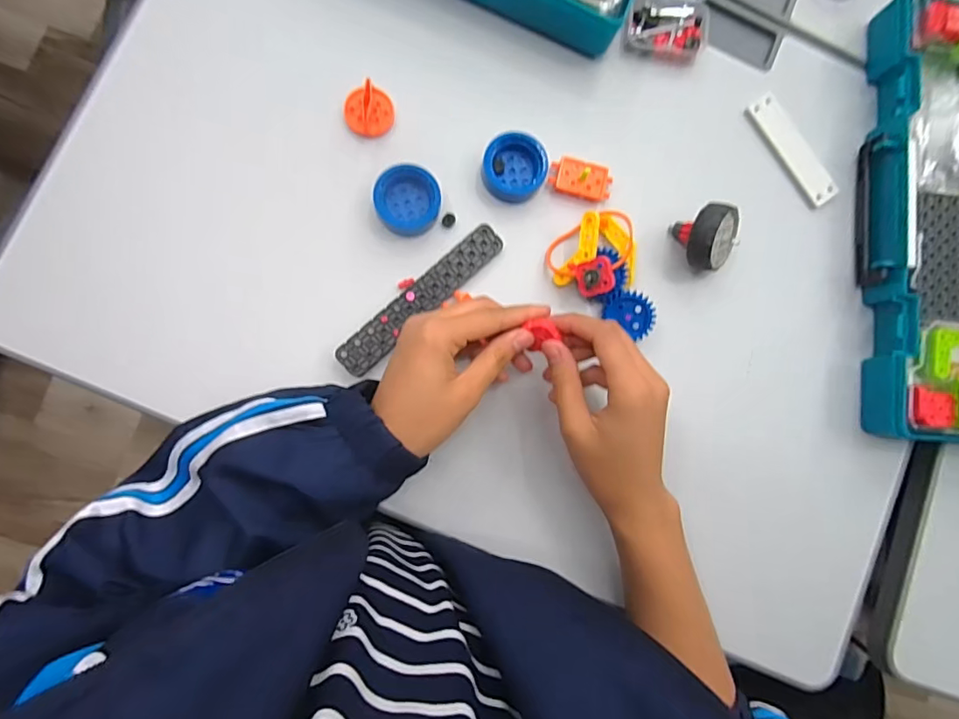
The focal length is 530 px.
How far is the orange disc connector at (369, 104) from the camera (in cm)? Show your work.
Endpoints: (369, 78), (369, 139)
Real size ≈ 4.6 cm
Size in pixels = 139 - 78 = 61 px
Distance = focal length * real size / size in pixels = 530 * 4.6 / 61 = 40.0 cm
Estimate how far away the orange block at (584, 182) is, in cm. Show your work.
Endpoints: (549, 171), (611, 187)
Real size ≈ 4.9 cm
Size in pixels = sqrt((611 - 549)^2 + (187 - 171)^2) = 64 px
Distance = focal length * real size / size in pixels = 530 * 4.9 / 64 = 40.6 cm
